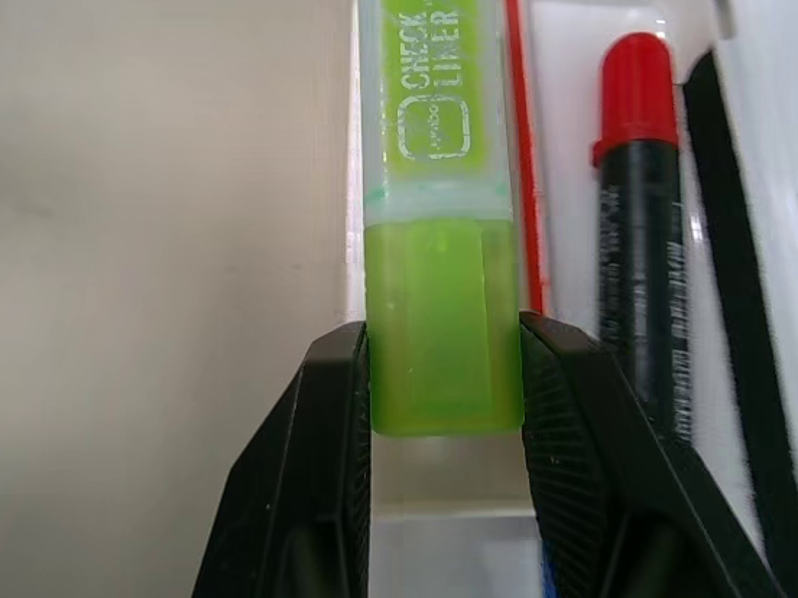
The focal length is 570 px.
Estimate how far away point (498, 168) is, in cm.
9.3
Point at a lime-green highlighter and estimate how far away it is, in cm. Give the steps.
Position in the image: (440, 249)
Opposite edges: (365, 189), (508, 182)
Size in the image = sqrt((508 - 365)^2 + (189 - 182)^2) = 143 px
True size: about 2.4 cm
Depth = focal length * true size / size in the image = 570 * 2.4 / 143 = 9.6 cm
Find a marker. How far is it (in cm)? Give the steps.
Position in the image: (636, 155)
Opposite edges: (599, 239), (683, 235)
Size in the image = sqrt((683 - 599)^2 + (239 - 235)^2) = 84 px
True size: about 1.9 cm
Depth = focal length * true size / size in the image = 570 * 1.9 / 84 = 12.9 cm
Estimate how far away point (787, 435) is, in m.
0.125
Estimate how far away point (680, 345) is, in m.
0.127
